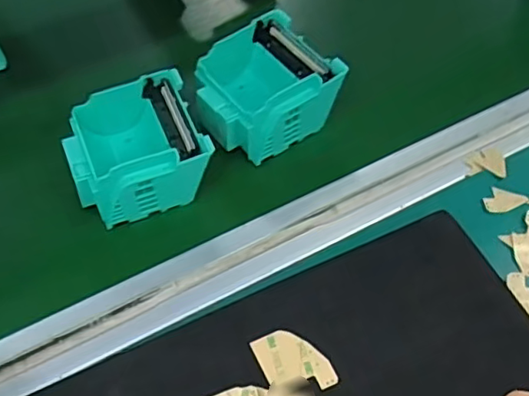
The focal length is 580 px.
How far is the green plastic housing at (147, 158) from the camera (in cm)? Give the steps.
Opposite edges: (75, 185), (210, 137)
Actual size ≈ 8.7 cm
Size in the image = √((210 - 75)² + (185 - 137)²) = 143 px
Distance from the camera = focal length × actual size / size in the image = 580 × 8.7 / 143 = 35.3 cm
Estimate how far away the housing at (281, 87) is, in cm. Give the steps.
Opposite edges: (309, 45), (214, 139)
Actual size ≈ 8.6 cm
Size in the image = √((309 - 214)² + (139 - 45)²) = 134 px
Distance from the camera = focal length × actual size / size in the image = 580 × 8.6 / 134 = 37.2 cm
